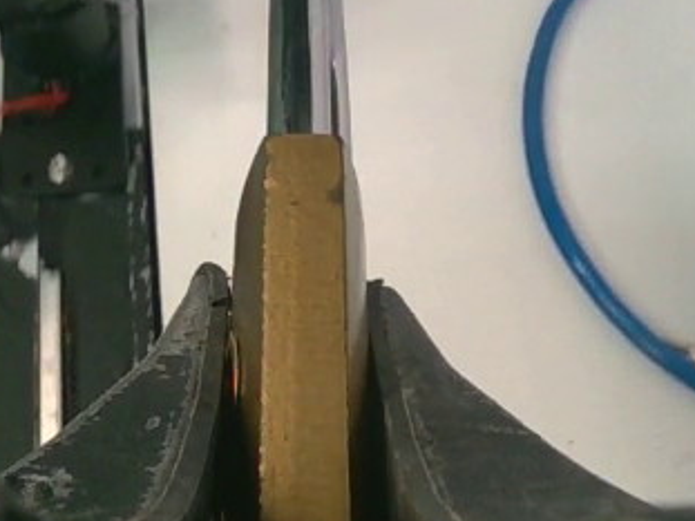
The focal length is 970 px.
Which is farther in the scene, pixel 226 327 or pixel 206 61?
pixel 206 61

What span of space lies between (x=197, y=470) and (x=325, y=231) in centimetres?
3.0

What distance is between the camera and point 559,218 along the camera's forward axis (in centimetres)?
54.1

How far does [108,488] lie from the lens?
0.246ft

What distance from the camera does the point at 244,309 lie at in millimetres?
106

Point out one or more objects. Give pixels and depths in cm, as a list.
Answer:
- padlock (302, 302): 9.9 cm

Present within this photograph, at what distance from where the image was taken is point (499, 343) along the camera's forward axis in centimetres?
51.6

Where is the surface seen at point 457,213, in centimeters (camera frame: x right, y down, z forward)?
(6.1, -2.7, 54.7)

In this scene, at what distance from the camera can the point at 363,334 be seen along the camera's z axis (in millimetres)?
111

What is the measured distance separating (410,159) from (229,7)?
0.511ft

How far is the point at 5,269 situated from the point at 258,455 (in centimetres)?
45.4

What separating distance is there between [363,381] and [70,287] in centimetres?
43.4

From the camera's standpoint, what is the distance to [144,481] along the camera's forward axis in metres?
0.077

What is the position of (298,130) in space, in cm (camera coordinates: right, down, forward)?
(-0.6, -1.6, 11.6)

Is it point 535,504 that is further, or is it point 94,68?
point 94,68

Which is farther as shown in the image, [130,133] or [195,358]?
[130,133]

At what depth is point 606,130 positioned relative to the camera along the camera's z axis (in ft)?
1.886

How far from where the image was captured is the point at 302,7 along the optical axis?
128 millimetres
